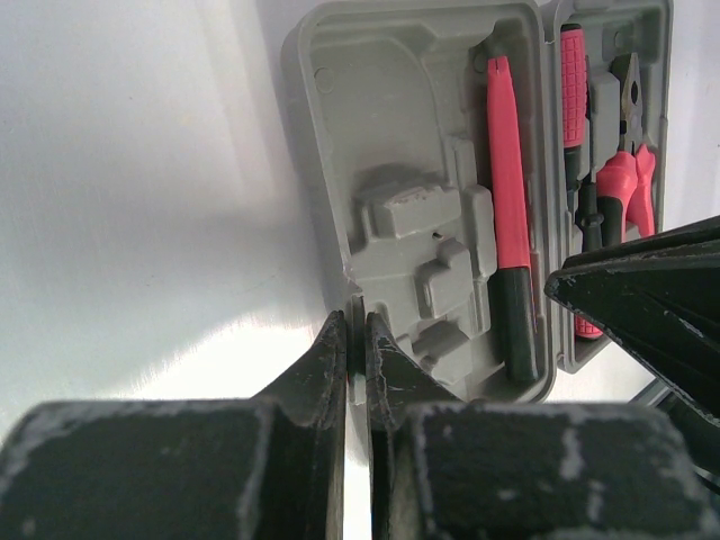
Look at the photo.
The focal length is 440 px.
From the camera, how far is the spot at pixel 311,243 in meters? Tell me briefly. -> 0.167 m or so.
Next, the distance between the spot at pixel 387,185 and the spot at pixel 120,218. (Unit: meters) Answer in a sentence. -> It comes to 0.096 m.
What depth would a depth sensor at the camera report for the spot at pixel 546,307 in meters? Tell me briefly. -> Approximately 0.237 m.
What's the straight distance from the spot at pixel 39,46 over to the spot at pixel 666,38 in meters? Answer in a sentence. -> It's about 0.308 m.
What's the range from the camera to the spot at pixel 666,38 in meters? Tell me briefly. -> About 0.254 m from the camera.
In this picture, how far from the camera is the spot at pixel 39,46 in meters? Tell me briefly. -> Estimated at 0.110 m.
